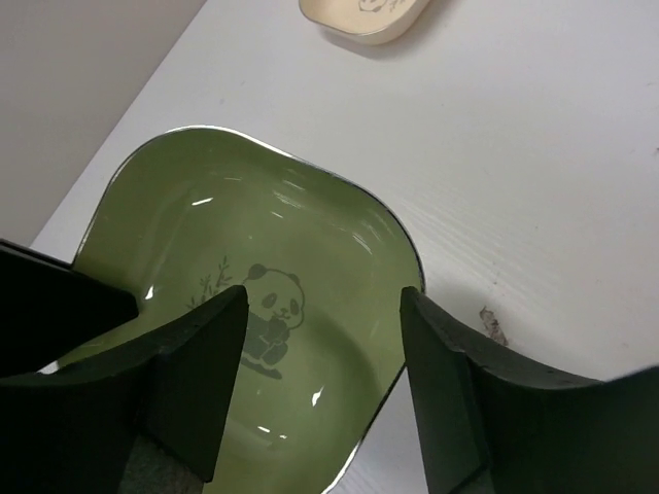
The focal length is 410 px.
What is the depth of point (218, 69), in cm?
49.7
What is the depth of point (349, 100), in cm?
39.8
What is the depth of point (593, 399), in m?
0.041
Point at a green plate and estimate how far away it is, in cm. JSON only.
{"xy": [209, 211], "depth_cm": 19.2}
